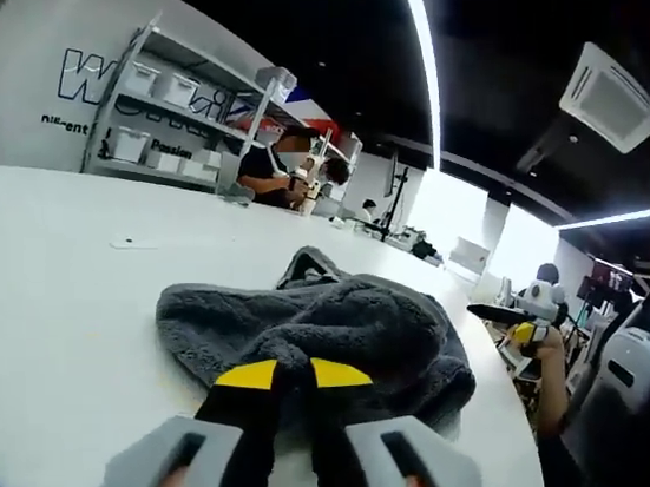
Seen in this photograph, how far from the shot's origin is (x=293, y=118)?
2978mm

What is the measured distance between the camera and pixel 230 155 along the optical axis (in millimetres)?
1617

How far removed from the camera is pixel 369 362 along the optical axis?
0.13m

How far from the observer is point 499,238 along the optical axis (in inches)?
202.13

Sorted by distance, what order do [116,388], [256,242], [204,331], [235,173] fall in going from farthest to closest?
[235,173] → [256,242] → [204,331] → [116,388]

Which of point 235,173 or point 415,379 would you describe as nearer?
point 415,379

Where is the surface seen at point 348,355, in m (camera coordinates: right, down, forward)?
(0.014, 0.062, 0.127)

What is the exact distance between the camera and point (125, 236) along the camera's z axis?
28.9 cm

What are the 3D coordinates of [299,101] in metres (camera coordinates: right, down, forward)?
(-0.410, -2.491, 3.844)

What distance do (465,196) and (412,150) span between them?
5.846 feet

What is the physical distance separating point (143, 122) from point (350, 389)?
2.77 m

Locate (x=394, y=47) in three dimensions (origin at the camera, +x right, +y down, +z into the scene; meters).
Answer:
(0.864, -2.245, 2.118)

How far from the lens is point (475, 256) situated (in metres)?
5.38

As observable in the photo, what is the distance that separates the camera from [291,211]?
63.60 inches

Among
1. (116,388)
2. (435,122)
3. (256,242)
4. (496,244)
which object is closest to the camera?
(116,388)

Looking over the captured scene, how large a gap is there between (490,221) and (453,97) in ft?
12.17

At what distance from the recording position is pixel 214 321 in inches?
6.20

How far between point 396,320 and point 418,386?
5.5cm

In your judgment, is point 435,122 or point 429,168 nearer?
point 435,122

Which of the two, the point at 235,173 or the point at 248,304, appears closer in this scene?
the point at 248,304

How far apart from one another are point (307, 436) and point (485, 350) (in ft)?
1.45

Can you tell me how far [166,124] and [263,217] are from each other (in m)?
2.11

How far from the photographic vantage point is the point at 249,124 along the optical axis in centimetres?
285.8
